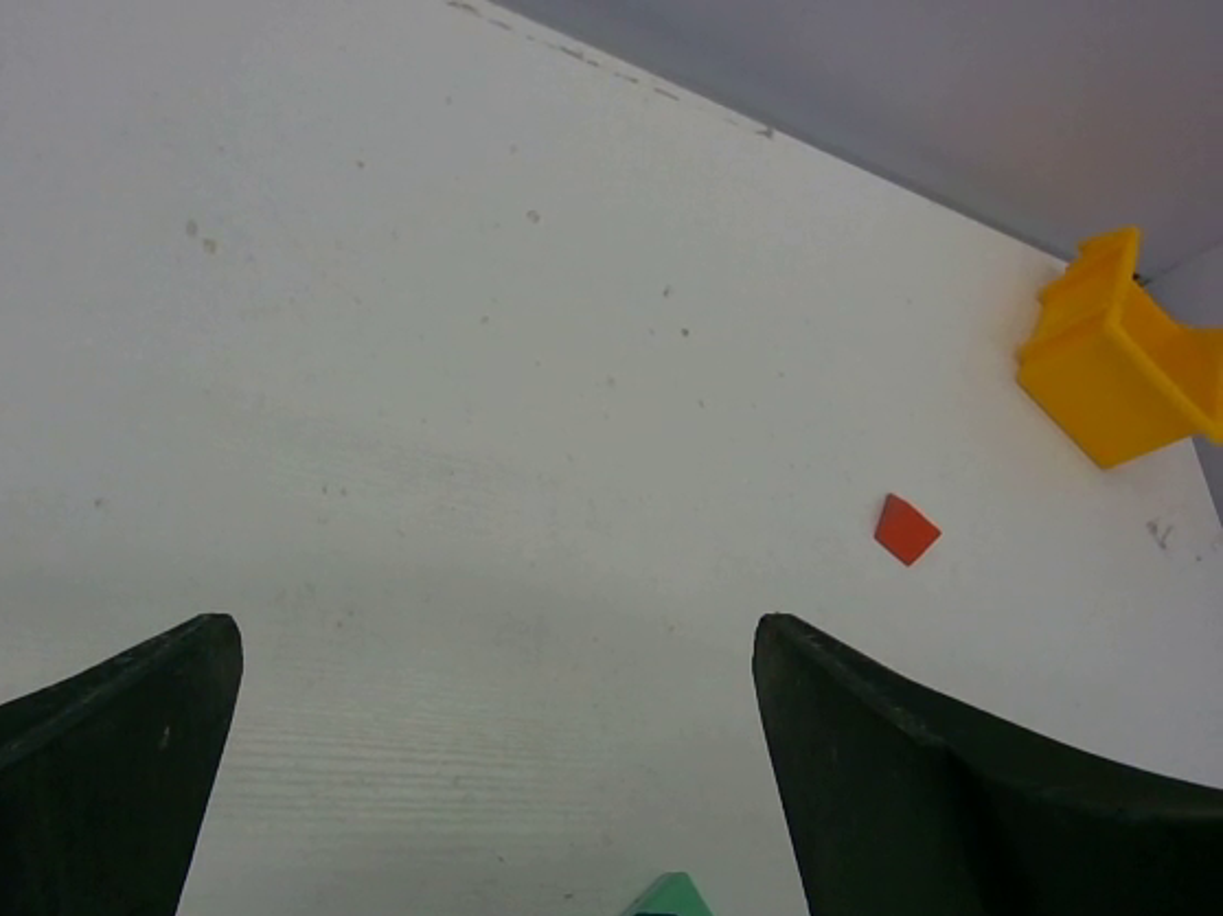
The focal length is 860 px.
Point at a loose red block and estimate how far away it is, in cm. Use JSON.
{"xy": [904, 529], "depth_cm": 51.2}
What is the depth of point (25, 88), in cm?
36.8
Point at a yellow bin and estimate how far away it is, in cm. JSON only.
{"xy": [1123, 362], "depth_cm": 57.6}
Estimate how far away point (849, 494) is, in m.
0.506
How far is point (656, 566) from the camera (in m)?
0.426
